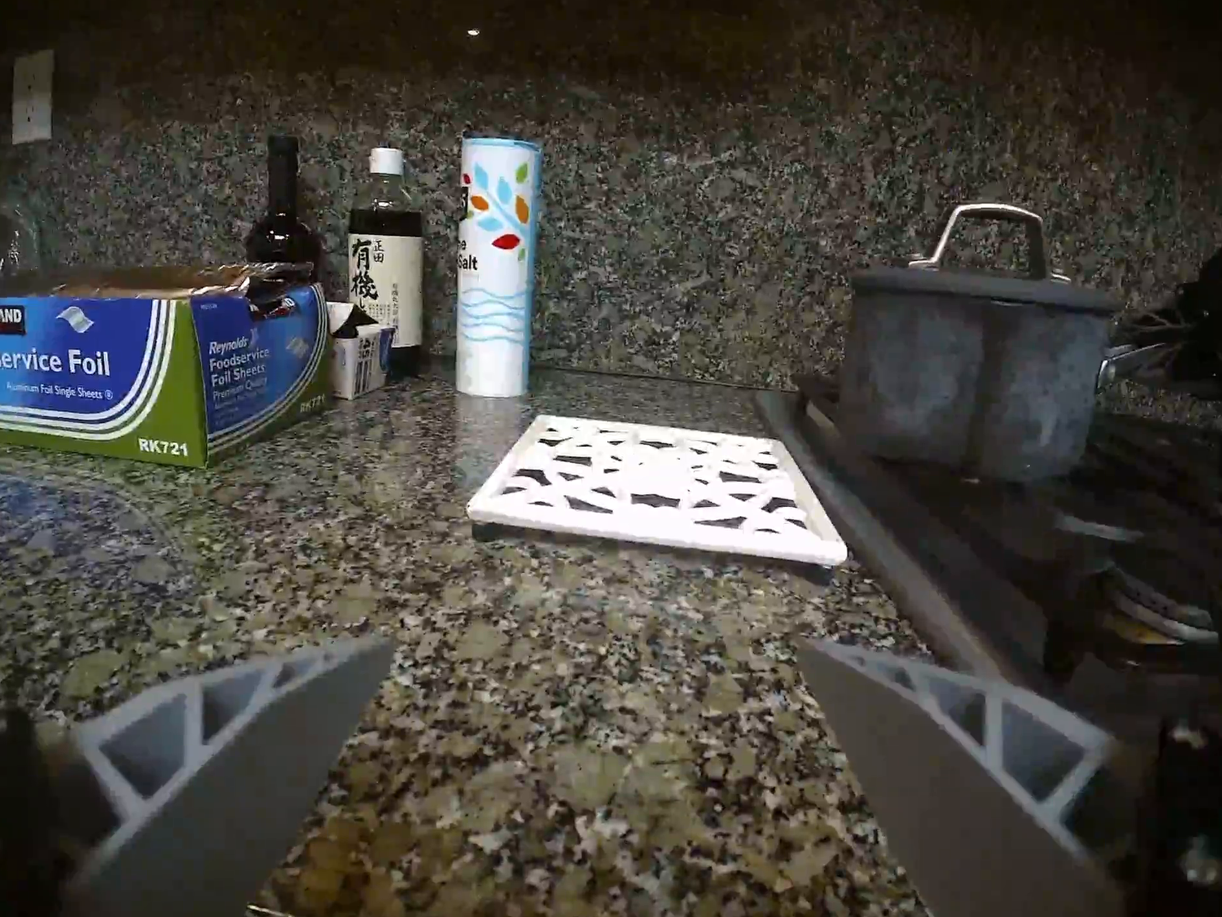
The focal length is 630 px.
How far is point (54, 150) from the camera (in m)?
0.613
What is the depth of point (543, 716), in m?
0.191
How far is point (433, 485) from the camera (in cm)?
35.6
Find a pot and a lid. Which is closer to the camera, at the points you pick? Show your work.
Pot: pixel (968, 371), depth ≈ 31.0 cm
Lid: pixel (1060, 295), depth ≈ 27.8 cm
Compare the depths: 27.8 < 31.0
Closer: lid
